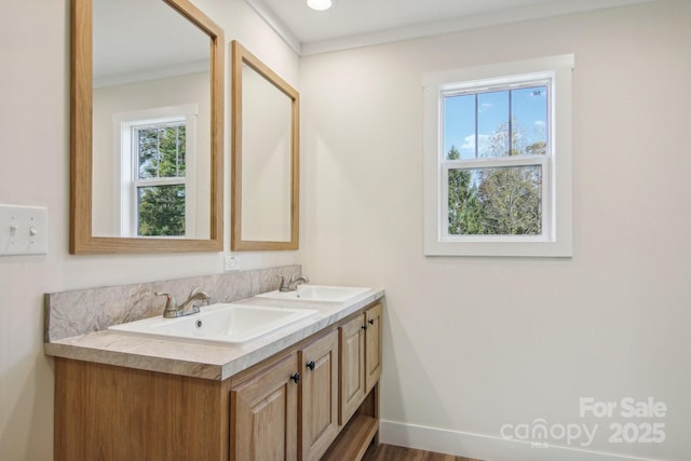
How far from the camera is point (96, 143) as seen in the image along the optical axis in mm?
1264

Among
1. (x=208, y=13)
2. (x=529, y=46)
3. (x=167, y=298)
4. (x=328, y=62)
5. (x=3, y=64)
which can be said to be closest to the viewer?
(x=3, y=64)

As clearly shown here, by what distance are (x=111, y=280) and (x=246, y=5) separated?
1.55 m

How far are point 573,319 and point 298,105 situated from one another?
2.09 metres

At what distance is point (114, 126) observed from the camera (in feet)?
4.39

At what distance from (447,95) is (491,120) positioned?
309mm

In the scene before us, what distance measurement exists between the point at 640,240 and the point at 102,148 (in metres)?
2.44

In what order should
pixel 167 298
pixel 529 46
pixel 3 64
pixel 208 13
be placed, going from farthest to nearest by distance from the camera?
1. pixel 529 46
2. pixel 208 13
3. pixel 167 298
4. pixel 3 64

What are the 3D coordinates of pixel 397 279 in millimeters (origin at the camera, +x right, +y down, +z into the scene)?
(321, 297, 2412)

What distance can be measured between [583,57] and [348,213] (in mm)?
1559

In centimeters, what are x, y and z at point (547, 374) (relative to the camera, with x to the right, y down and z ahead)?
(110, 78, 214)

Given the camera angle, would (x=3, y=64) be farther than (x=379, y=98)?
No

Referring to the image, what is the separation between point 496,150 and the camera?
92.8 inches

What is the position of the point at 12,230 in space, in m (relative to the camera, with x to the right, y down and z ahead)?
(-0.87, 0.00, 1.03)

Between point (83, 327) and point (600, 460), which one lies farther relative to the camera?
point (600, 460)

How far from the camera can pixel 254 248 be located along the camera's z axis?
210 centimetres

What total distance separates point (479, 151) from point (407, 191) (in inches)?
19.6

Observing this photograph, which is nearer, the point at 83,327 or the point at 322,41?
the point at 83,327

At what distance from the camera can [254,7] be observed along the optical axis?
6.91 ft

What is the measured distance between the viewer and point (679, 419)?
1974mm

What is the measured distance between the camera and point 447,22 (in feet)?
7.66

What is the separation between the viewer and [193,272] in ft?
5.57

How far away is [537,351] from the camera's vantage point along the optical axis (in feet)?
7.09
